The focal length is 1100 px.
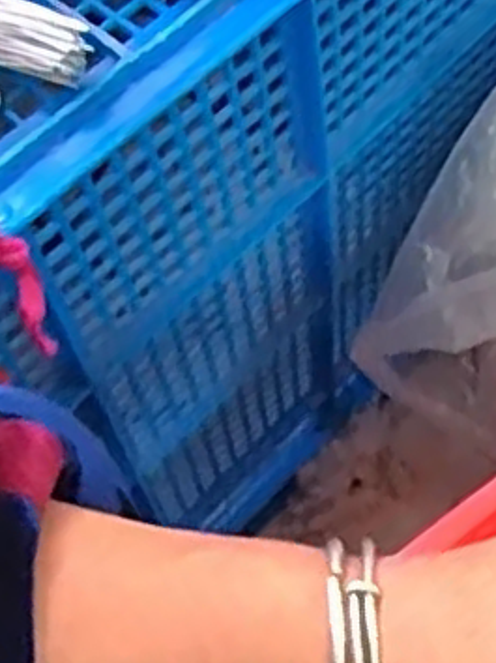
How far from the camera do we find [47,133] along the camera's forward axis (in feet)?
1.50

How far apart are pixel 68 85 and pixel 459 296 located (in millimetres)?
253

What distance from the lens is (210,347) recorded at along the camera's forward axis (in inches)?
25.97

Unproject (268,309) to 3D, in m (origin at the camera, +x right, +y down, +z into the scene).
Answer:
(0.013, -0.014, 0.693)

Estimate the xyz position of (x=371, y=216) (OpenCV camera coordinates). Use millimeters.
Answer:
(83, -78, 734)

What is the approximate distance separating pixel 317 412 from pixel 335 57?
1.261 feet

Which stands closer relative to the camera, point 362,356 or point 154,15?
point 154,15

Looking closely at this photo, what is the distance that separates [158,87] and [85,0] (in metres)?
0.07

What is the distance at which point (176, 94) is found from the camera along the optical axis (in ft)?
1.53

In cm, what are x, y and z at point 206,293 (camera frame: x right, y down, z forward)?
(-2.3, -2.2, 61.3)

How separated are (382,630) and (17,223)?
249 mm

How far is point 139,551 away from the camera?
311 millimetres

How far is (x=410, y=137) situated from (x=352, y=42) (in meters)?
0.13

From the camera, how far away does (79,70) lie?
1.533 feet

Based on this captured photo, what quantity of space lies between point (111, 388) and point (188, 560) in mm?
301

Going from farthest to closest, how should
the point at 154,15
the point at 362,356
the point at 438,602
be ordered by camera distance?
the point at 362,356, the point at 154,15, the point at 438,602

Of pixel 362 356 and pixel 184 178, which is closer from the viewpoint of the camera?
pixel 184 178

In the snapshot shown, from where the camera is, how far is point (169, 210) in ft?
1.78

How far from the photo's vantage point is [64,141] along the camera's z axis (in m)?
0.46

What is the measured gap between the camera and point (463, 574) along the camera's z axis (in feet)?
0.89

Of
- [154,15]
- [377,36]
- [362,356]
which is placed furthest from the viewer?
[362,356]

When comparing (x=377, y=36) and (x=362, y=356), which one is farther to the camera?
(x=362, y=356)

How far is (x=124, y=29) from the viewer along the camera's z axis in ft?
1.62
